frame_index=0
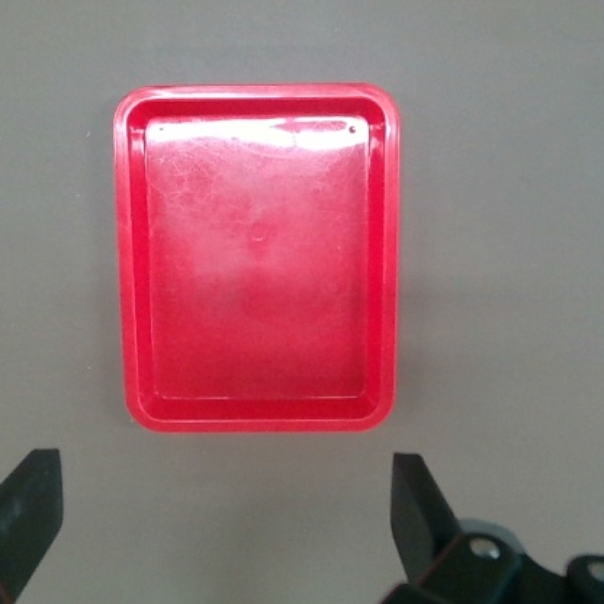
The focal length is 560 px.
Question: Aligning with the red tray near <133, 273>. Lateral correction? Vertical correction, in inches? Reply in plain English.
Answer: For the TCP to aim directly at the red tray near <133, 273>, the required in-plane correction is 4.5 inches left and 0.2 inches up.

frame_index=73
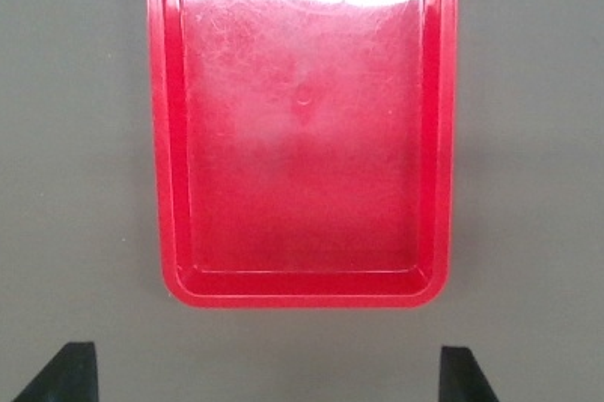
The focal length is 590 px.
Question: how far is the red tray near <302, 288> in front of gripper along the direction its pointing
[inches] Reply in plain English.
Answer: Measured along the approach axis, the fingertips are short of the red tray near <302, 288> by 14.7 inches.

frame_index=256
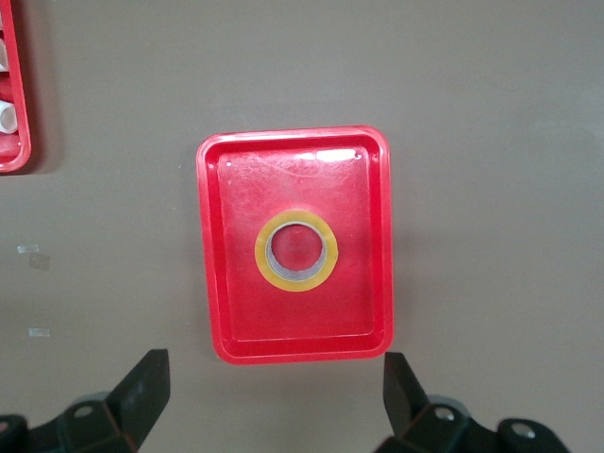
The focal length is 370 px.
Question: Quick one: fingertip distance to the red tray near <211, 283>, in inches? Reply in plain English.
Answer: From the end effector fingertips to the red tray near <211, 283> it is 14.8 inches.

